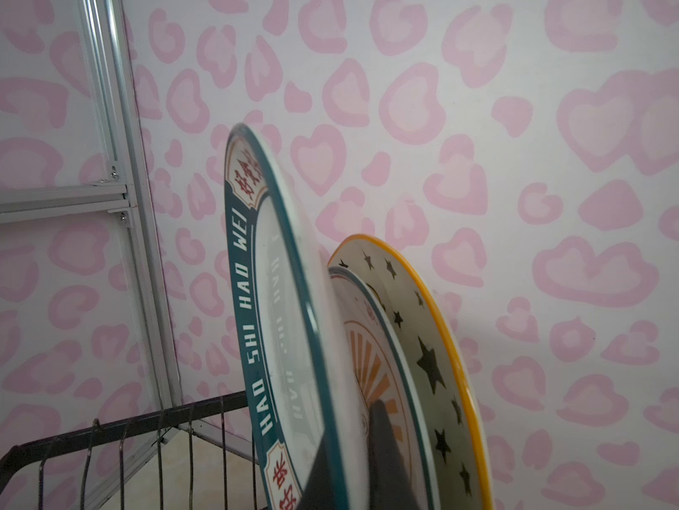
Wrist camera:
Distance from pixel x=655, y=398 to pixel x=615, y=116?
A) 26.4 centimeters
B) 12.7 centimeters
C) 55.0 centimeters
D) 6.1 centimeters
A) 26.4 centimeters

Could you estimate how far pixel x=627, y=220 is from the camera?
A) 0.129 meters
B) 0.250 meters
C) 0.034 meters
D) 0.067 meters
B) 0.250 meters

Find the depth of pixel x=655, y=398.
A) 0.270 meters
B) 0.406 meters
A) 0.270 meters

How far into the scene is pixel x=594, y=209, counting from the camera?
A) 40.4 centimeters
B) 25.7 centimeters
B) 25.7 centimeters

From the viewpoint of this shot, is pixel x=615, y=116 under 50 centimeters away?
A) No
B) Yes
B) Yes

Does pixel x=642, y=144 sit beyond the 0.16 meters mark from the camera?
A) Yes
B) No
A) Yes

